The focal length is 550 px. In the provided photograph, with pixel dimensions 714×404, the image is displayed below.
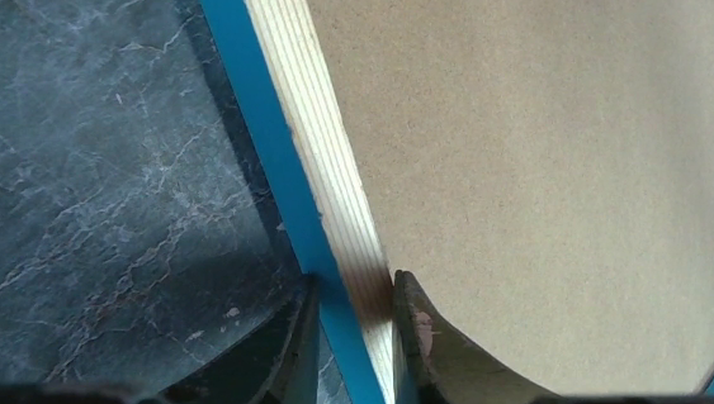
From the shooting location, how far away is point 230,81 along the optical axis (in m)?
0.13

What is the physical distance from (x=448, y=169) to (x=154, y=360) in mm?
103

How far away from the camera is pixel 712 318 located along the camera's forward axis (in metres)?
0.33

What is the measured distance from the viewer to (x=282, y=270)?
147 mm

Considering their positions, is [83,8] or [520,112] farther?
[520,112]

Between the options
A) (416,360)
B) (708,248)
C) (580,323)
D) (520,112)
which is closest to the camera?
(416,360)

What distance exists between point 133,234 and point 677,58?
0.26 metres

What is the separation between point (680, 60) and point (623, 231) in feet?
0.30

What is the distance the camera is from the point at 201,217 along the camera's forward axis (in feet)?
0.43

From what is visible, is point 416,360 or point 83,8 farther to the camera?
point 83,8

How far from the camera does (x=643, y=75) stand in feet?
0.81

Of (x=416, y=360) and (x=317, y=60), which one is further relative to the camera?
(x=317, y=60)

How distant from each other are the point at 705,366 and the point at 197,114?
343 mm

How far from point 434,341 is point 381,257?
0.05 m

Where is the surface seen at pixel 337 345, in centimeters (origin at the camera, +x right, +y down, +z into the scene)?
(-0.5, 4.1, 15.4)

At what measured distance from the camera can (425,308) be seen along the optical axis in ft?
0.37

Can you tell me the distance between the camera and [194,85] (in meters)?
0.13

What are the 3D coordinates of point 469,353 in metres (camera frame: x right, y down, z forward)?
(0.019, 0.025, 0.090)

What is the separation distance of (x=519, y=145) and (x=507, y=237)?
1.32 inches

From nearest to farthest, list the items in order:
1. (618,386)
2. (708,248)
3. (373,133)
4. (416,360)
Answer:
(416,360), (373,133), (618,386), (708,248)

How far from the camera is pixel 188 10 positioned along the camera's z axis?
0.409ft

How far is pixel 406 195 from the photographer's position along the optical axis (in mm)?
166

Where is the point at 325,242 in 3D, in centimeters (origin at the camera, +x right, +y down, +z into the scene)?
(-0.8, 1.0, 13.6)
